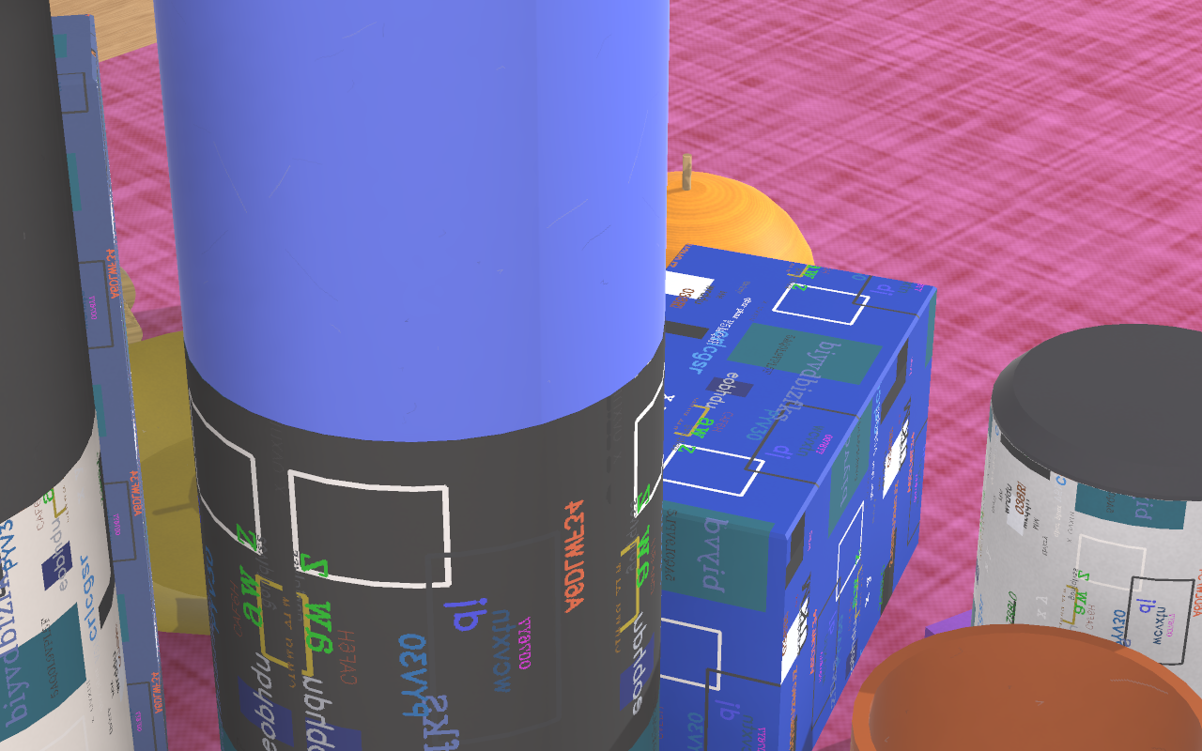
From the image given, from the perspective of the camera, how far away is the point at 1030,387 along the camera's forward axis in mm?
512

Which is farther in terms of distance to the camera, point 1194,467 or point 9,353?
point 1194,467

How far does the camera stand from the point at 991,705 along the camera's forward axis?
497 millimetres

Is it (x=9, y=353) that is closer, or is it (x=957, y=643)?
(x=9, y=353)

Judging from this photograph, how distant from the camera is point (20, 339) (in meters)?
0.399

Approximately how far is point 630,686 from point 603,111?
0.121 metres

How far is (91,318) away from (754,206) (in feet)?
0.783

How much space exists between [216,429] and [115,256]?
9.2cm

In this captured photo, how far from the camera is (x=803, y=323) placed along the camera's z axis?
627 millimetres

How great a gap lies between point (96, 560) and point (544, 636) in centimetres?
8.0

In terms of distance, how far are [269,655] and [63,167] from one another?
104 millimetres

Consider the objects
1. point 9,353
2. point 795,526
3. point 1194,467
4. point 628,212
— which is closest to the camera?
point 9,353

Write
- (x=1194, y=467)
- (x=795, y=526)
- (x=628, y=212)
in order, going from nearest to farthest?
(x=628, y=212)
(x=1194, y=467)
(x=795, y=526)

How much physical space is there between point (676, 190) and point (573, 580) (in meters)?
0.271

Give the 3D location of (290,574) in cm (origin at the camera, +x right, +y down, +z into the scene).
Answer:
(-5.5, 3.5, 45.0)

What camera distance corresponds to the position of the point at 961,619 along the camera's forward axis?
0.607 meters

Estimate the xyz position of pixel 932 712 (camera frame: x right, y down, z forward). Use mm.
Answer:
(64, 65, 493)

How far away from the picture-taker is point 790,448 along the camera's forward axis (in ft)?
1.886

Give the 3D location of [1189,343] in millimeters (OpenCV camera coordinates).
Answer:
(122, -7, 528)

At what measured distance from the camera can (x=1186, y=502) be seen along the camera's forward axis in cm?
48.4

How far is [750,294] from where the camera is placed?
2.100 feet

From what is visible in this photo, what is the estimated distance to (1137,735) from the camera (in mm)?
487
